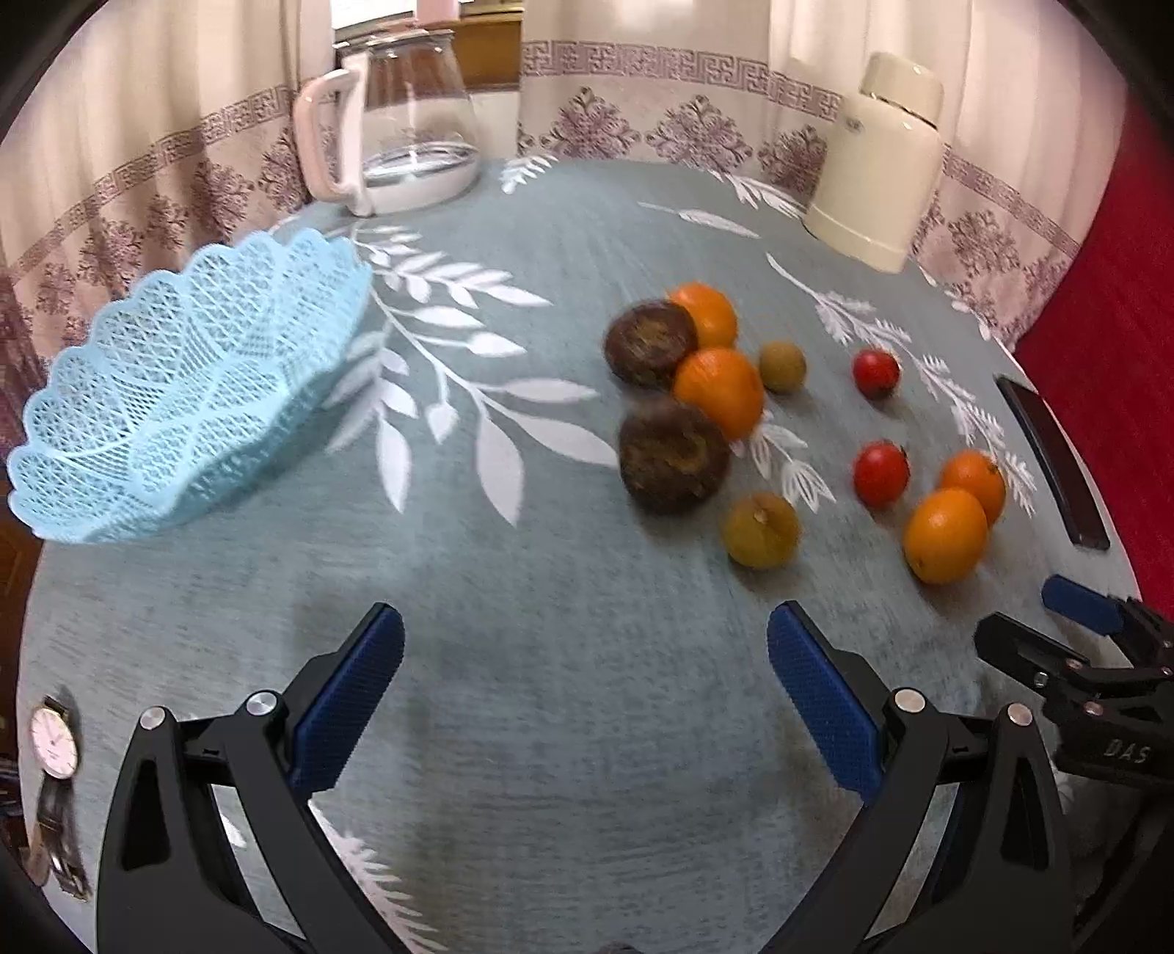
Do you know how wide the dark brown fruit at (674, 455) is (inches)? Leave out the unit.
Answer: 1.6
